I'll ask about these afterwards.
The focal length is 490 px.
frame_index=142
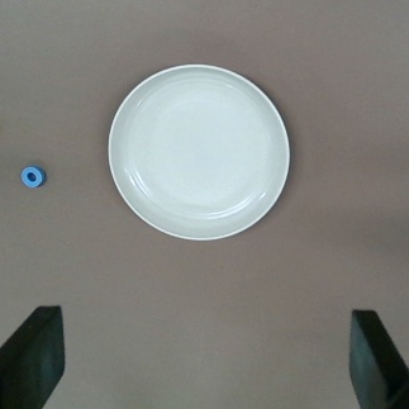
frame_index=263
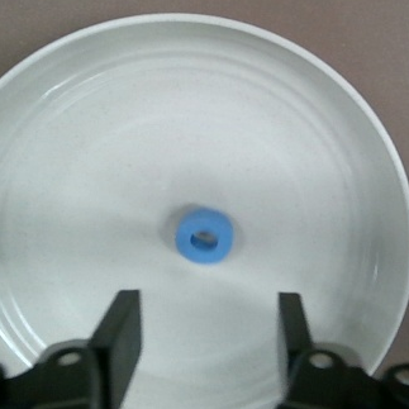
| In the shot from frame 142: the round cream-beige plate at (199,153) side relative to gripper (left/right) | left |
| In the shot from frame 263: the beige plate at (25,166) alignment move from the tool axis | 8 centimeters to the left; 4 centimeters up |
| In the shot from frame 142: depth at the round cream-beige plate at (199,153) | 56 centimeters |
